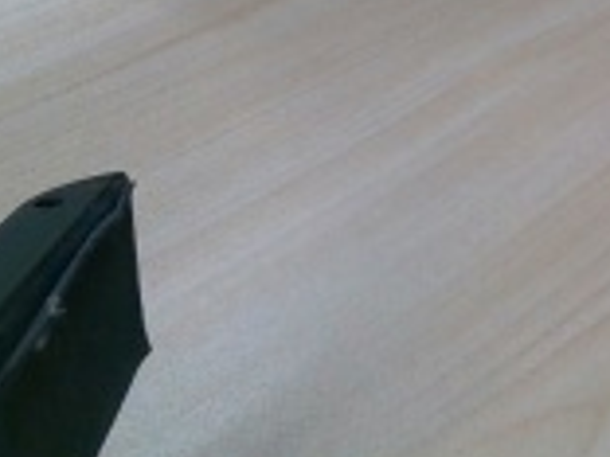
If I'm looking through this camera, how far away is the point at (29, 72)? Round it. roughly 7 inches
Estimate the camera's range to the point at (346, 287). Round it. roughly 7 inches
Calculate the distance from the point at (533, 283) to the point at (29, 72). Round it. roughly 5 inches
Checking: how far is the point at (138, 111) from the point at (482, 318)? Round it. roughly 3 inches
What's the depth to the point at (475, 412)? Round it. roughly 6 inches
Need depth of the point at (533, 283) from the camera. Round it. roughly 7 inches
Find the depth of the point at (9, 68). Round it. roughly 7 inches
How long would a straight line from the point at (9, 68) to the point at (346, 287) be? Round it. roughly 3 inches
